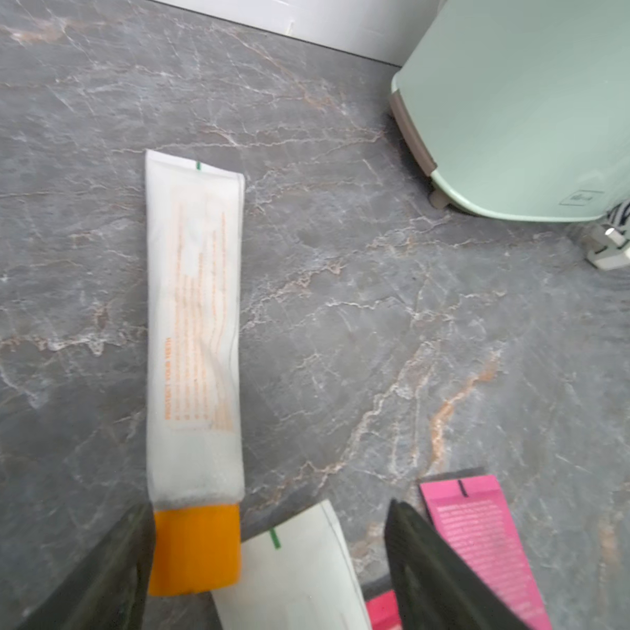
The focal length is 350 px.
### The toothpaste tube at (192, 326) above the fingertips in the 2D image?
Yes.

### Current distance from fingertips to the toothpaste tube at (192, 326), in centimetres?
6.5 cm.

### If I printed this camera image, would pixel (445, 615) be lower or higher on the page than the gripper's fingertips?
Lower.

